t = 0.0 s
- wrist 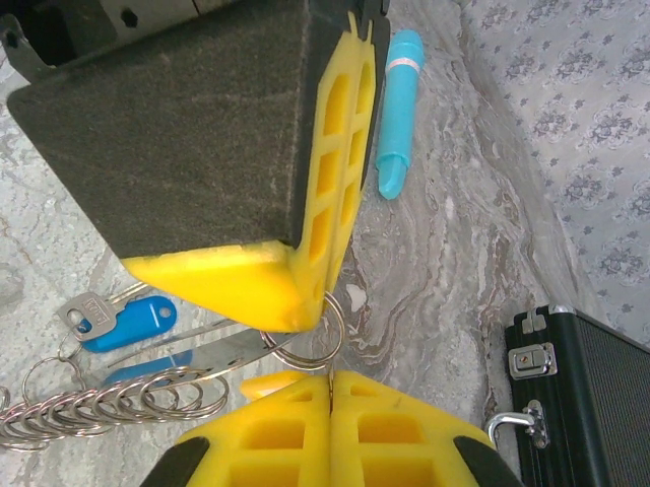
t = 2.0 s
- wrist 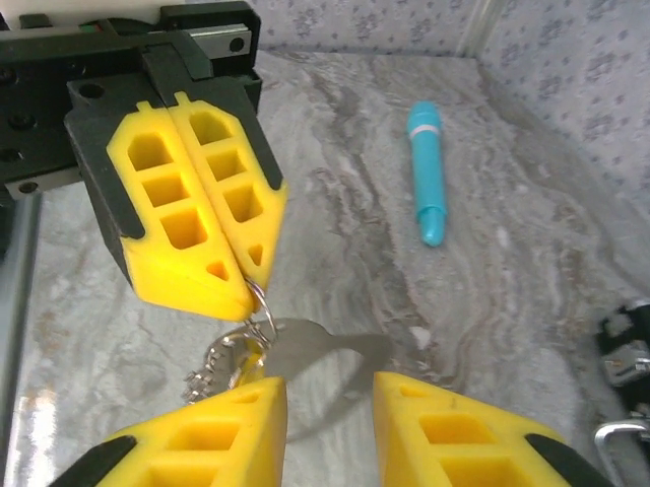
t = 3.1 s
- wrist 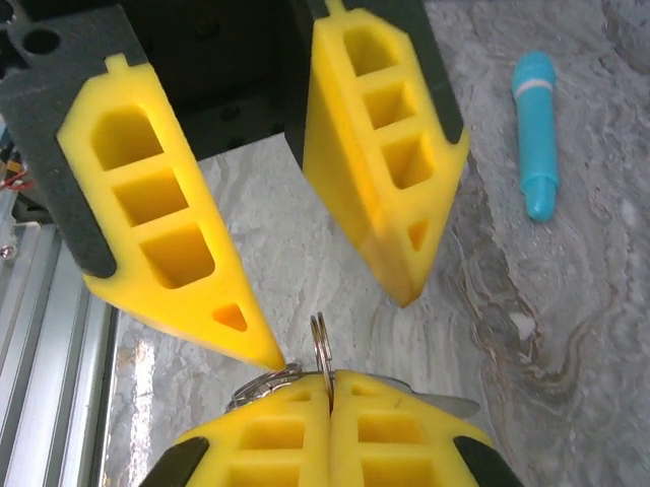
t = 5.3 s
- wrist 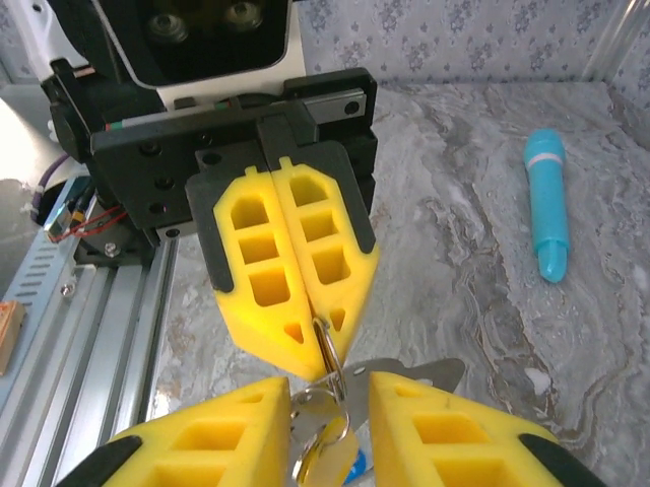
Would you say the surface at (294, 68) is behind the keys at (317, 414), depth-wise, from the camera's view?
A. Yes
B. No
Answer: A. Yes
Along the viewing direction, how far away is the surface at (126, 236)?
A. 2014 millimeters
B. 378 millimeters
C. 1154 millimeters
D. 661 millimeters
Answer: B. 378 millimeters
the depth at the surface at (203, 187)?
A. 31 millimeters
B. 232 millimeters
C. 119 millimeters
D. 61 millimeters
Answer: C. 119 millimeters
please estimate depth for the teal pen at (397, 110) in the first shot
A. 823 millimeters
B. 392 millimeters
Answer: B. 392 millimeters
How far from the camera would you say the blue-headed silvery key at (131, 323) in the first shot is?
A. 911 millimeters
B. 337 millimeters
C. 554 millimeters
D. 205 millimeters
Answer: D. 205 millimeters
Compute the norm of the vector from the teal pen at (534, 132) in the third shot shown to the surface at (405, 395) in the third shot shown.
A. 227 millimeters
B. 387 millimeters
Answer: B. 387 millimeters
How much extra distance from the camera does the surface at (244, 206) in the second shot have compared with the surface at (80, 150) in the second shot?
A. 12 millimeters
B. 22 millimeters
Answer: B. 22 millimeters
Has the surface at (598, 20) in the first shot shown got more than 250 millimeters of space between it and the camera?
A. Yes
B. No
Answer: A. Yes
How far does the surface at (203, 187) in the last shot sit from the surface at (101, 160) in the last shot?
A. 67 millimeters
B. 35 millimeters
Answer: B. 35 millimeters
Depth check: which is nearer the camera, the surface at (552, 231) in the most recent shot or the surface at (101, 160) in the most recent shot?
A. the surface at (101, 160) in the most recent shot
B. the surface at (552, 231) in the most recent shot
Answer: A. the surface at (101, 160) in the most recent shot
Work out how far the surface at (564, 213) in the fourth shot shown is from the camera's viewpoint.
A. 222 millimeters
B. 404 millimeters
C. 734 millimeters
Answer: B. 404 millimeters
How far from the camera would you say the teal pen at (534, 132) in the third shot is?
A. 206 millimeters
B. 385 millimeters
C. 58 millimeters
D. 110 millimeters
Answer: B. 385 millimeters
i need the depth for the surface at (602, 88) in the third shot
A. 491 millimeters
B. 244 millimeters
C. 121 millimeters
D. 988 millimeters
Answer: A. 491 millimeters
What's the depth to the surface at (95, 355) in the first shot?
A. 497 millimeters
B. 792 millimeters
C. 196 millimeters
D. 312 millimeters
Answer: C. 196 millimeters
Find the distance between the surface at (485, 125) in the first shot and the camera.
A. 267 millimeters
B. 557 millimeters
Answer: B. 557 millimeters
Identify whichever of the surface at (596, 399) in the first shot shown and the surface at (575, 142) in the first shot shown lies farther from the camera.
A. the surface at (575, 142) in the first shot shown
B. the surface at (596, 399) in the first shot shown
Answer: A. the surface at (575, 142) in the first shot shown
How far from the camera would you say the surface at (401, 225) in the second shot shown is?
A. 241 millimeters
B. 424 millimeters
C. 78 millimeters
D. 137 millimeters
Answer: B. 424 millimeters
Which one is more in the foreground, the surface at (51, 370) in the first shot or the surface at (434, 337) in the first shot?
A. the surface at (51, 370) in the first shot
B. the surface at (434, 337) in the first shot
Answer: A. the surface at (51, 370) in the first shot
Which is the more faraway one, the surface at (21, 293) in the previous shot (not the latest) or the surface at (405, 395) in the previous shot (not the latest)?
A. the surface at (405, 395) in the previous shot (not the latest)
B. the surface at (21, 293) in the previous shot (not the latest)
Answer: B. the surface at (21, 293) in the previous shot (not the latest)
